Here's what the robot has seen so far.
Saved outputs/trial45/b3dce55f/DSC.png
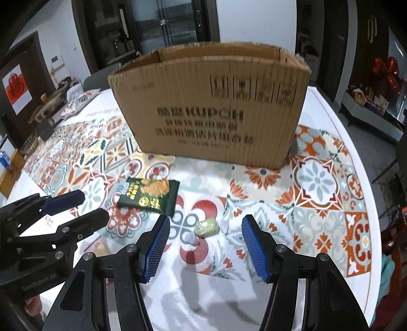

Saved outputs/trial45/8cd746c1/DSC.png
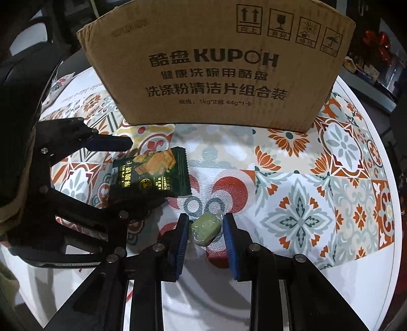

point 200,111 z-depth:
15.6 centimetres.
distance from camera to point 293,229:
11.9 centimetres.
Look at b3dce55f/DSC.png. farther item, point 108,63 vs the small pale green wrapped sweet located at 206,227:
Point 108,63.
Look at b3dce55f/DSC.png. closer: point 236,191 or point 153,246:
Point 153,246.
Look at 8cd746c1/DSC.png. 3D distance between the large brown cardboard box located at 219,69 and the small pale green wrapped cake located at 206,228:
12.8 centimetres.
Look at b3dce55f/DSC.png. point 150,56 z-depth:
20.9 centimetres.
